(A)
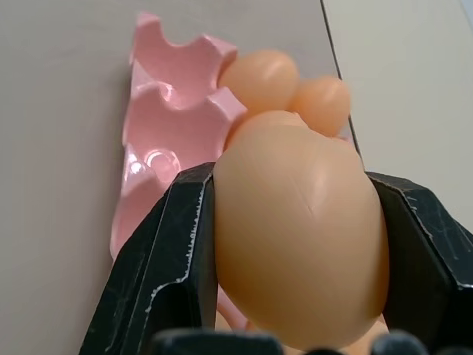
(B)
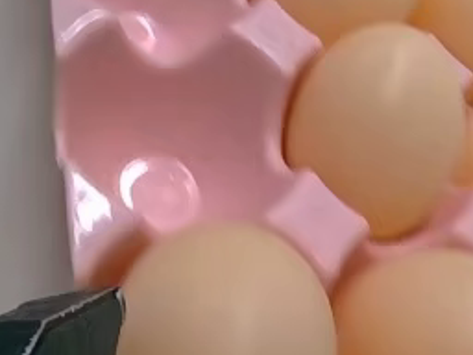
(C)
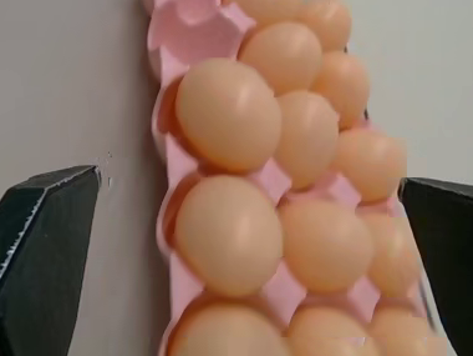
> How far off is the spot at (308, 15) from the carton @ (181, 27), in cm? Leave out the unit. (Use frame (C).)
8.3
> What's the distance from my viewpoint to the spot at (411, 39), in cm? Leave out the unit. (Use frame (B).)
16.1
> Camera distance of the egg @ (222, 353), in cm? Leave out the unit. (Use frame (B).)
10.9
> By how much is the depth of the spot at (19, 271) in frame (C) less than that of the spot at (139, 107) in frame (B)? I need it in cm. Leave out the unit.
9.1
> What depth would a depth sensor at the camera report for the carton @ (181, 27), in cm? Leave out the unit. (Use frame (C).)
22.7
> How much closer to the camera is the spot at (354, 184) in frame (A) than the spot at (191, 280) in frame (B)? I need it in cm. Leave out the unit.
3.8
